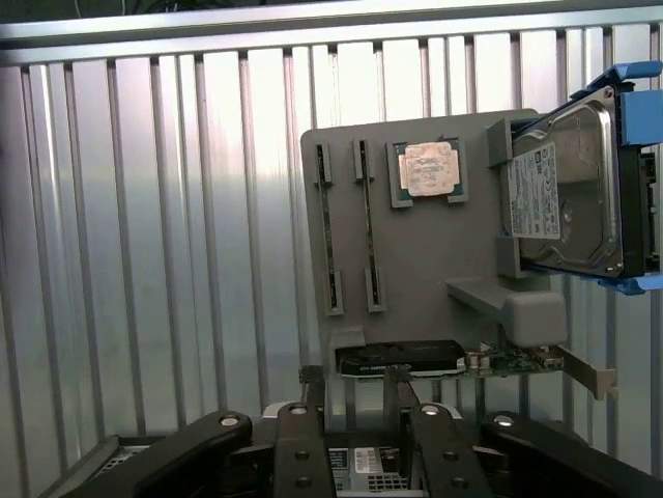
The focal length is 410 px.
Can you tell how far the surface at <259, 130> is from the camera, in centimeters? 36.6 centimeters.
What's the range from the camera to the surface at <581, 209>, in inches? 9.2 inches.
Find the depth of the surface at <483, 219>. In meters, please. 0.352 meters.
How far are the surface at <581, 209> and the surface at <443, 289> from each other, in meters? 0.144 meters.
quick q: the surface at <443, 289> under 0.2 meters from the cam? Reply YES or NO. NO.
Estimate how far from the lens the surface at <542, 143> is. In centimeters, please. 26.9 centimeters.
